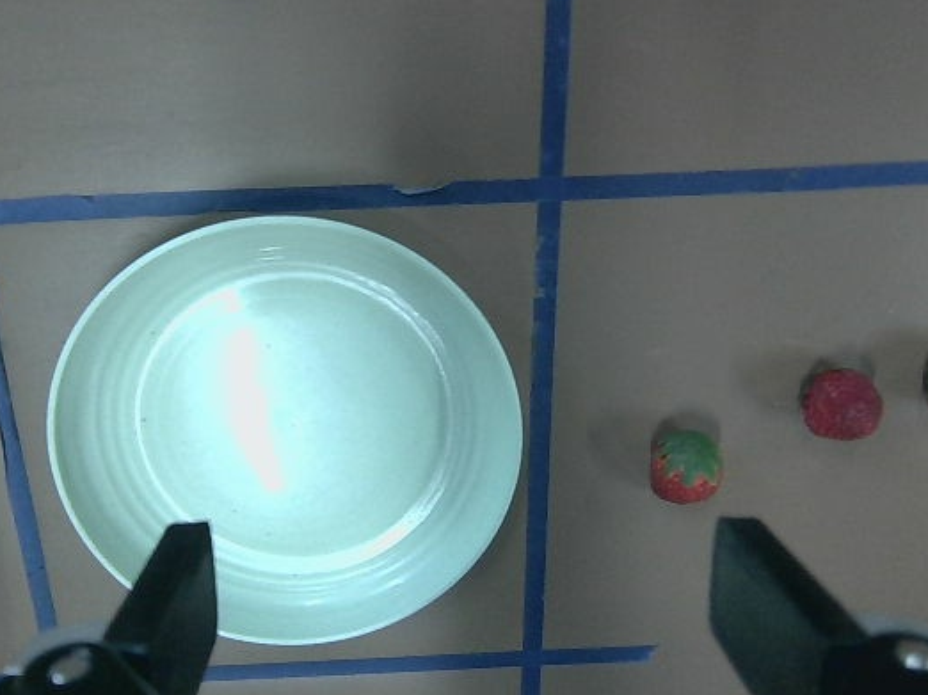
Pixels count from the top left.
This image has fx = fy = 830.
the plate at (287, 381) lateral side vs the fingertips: Left.
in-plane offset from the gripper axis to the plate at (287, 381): 6.5 cm left, 2.0 cm down.
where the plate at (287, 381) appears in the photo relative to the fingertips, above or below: Above.
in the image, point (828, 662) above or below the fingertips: Below.
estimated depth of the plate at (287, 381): 35.8 cm.
